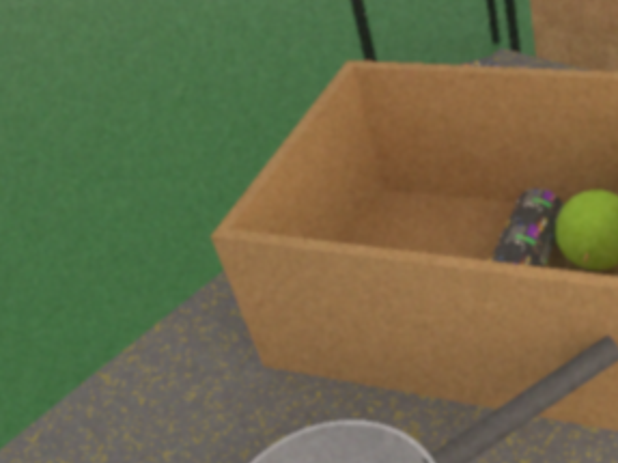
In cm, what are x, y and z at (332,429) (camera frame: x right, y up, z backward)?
(1.9, -15.8, -77.1)

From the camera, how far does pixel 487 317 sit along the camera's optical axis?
2.574 ft

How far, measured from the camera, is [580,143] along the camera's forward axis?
98.3 centimetres

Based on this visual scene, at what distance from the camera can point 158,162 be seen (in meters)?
2.840

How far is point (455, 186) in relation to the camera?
3.605 feet

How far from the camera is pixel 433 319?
0.816 metres

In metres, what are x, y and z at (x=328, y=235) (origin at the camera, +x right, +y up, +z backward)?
(0.022, -0.005, -1.044)

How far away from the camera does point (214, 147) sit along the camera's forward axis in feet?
9.295

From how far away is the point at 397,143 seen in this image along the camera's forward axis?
43.15 inches

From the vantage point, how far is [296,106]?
2905 millimetres

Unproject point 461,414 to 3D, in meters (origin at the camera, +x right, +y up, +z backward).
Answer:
(0.138, -0.166, -0.864)

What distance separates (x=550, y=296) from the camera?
2.418 feet
